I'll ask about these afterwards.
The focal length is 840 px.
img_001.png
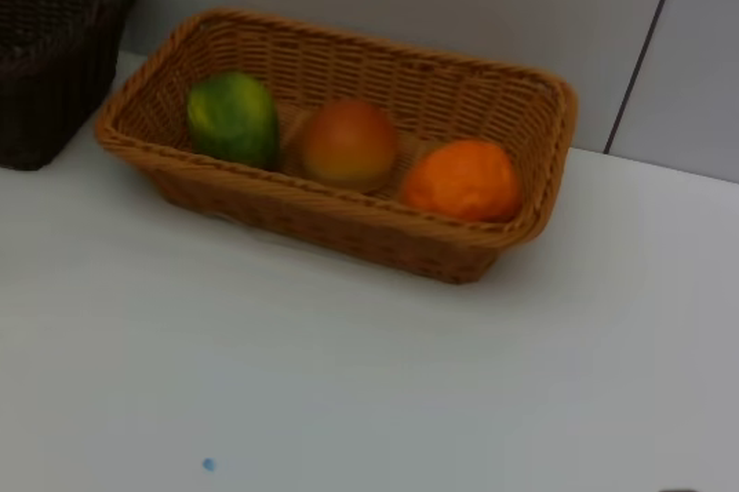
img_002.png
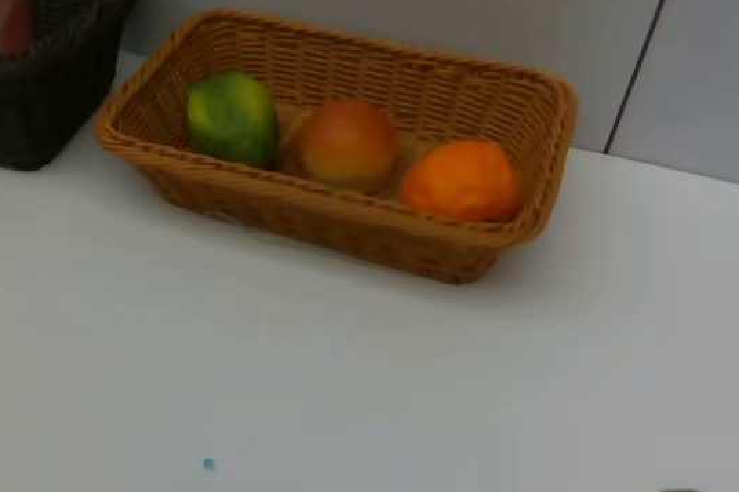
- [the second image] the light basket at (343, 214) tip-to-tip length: 282 mm
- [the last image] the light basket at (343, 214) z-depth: 491 mm
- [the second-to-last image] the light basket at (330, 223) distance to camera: 517 mm
